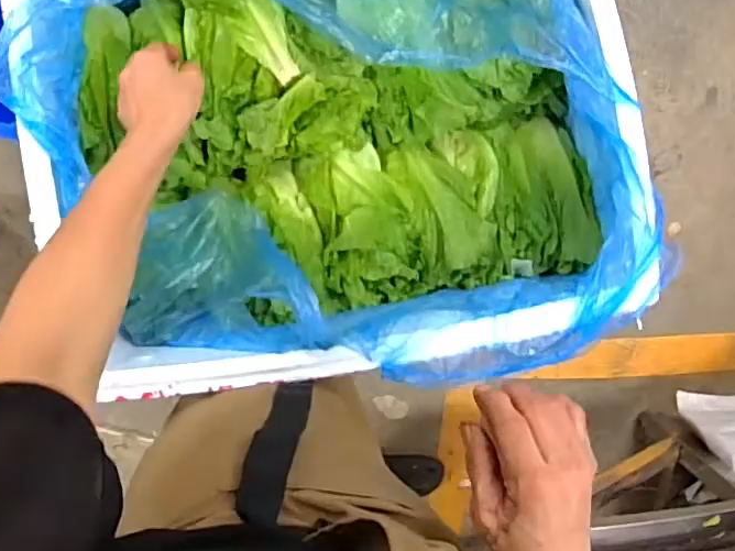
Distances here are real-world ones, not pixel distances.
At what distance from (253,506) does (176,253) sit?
364 mm

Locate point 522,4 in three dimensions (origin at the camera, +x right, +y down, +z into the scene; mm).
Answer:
(161, -253, 611)

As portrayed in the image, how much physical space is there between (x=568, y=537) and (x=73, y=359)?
0.311m

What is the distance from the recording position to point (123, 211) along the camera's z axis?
44.7cm

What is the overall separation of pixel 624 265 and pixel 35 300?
51.9 centimetres

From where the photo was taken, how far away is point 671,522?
2.999ft

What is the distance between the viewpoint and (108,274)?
0.424m

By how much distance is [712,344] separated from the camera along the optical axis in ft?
4.549

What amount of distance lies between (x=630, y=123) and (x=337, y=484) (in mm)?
424

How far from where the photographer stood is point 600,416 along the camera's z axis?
140.9cm

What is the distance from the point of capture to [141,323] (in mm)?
702

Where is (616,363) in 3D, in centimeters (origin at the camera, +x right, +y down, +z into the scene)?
(54.3, 19.8, 138.9)

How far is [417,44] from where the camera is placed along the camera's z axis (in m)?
0.664

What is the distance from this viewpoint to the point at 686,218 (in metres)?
1.396

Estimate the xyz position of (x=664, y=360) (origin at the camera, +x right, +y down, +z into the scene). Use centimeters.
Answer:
(66.3, 20.1, 139.2)

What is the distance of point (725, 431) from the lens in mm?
1158
